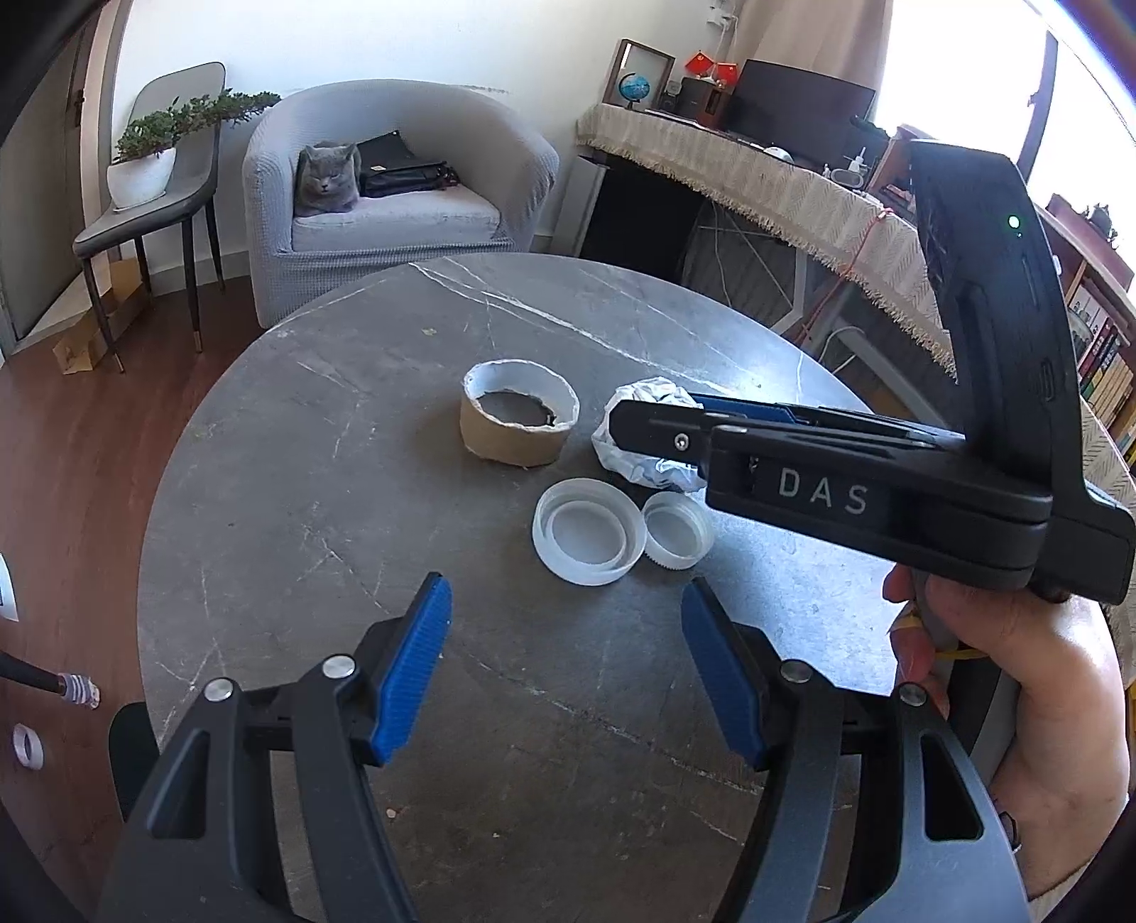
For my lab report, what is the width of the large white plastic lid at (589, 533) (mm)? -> I'd put it at 41 millimetres.
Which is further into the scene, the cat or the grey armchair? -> The grey armchair, I'd say.
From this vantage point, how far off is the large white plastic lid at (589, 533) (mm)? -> I'd say 158 millimetres.
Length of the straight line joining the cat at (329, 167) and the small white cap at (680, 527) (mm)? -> ~904 millimetres
